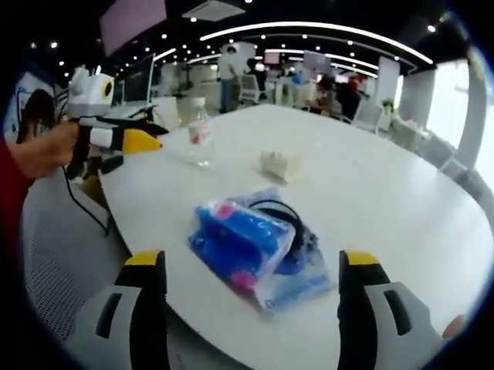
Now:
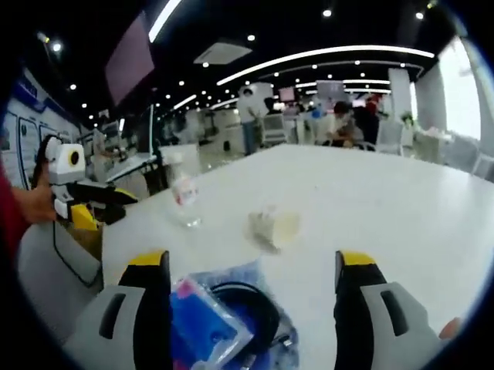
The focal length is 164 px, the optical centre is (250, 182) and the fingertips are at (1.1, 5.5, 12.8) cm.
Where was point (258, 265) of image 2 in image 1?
[276, 190]
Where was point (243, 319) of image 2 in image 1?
[286, 223]
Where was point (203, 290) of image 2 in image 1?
[243, 207]
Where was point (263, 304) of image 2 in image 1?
[292, 216]
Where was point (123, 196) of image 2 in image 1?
[156, 128]
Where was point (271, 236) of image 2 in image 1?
[284, 171]
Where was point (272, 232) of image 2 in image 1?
[285, 168]
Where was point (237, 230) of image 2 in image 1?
[247, 168]
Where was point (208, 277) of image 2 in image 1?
[240, 200]
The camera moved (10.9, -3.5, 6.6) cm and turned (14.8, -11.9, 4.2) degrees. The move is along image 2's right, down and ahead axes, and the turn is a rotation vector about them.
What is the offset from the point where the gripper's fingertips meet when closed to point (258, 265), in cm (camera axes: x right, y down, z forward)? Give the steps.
Same point in image 1: (276, 190)
Lens distortion: small
With the camera's turn undone = (276, 190) rotated by (-14.8, 11.9, -4.2) degrees = (317, 232)
Parallax in x = 317 - 258 = 59 px
Pixels from centre = 317 - 250 = 67 px
Depth = (focal length * move right - pixels from centre * move ahead) / parallax = (164 * 10.9 - 67 * 6.6) / 59 = (1787.6 - 442.2) / 59 = 1345.4 / 59 = 22.8 cm
Right of the camera ~ 1.2 cm
Down from the camera ~ 12.8 cm
Offset = (right, down, depth) - fingertips = (1.2, 12.8, 22.8) - (1.1, 5.5, 12.8) = (0.1, 7.3, 10.0) cm
Between the fingers? no
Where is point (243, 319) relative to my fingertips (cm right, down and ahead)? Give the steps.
Same point in image 1: (286, 223)
Lens distortion: large, but it has little effect on this depth
With the camera's turn undone = (286, 223) rotated by (-14.8, 11.9, -4.2) degrees = (336, 273)
Parallax in x = 336 - 243 = 93 px
Pixels from centre = 336 - 250 = 86 px
Depth = (focal length * move right - pixels from centre * move ahead) / parallax = (164 * 10.9 - 86 * 6.6) / 93 = (1787.6 - 567.6) / 93 = 1220 / 93 = 13.1 cm
Right of the camera ~ -0.7 cm
Down from the camera ~ 14.9 cm
Offset = (right, down, depth) - fingertips = (-0.7, 14.9, 13.1) - (1.1, 5.5, 12.8) = (-1.8, 9.4, 0.3) cm
Between the fingers? no
